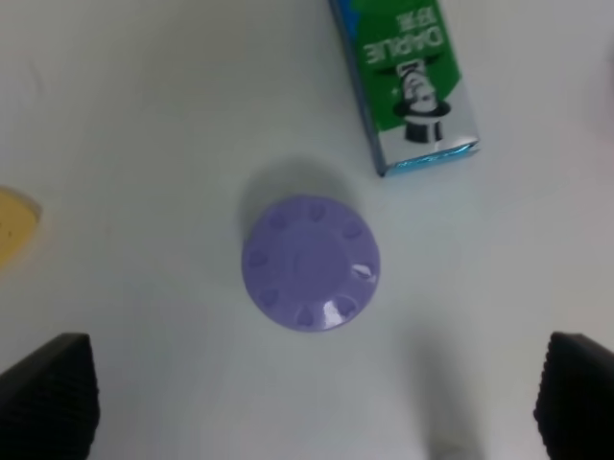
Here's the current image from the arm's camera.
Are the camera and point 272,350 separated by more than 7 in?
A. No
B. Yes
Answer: B
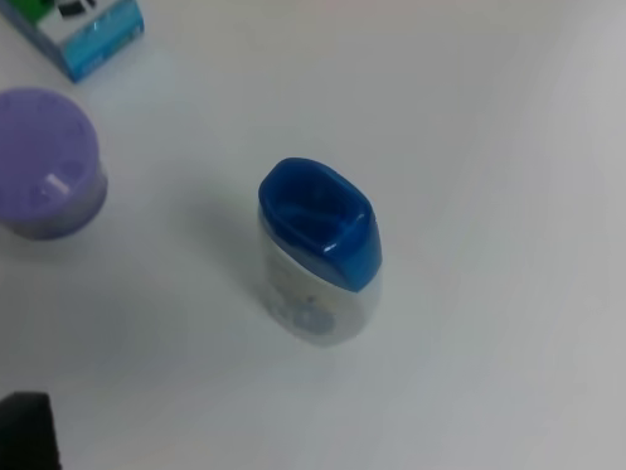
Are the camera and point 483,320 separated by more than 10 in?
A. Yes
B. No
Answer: A
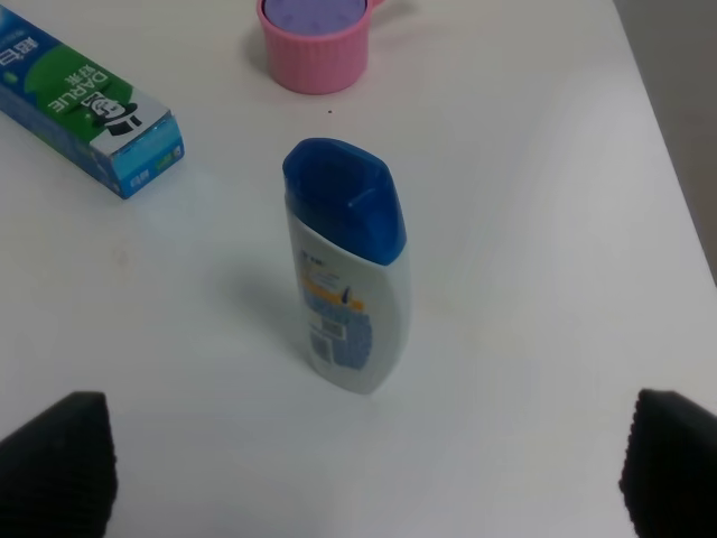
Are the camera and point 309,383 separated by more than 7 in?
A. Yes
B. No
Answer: A
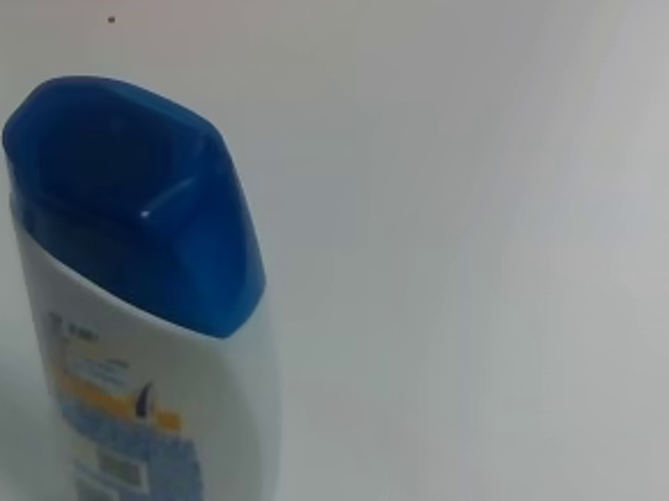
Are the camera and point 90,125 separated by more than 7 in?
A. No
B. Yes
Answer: B
